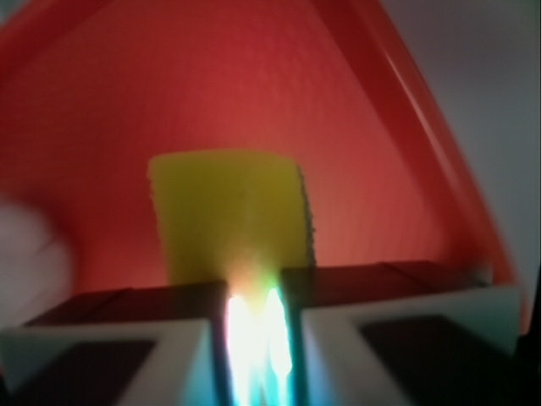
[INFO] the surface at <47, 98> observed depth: 12 cm
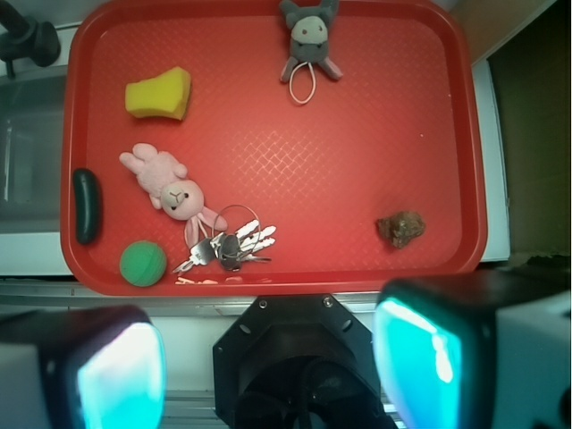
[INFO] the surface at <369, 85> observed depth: 30 cm
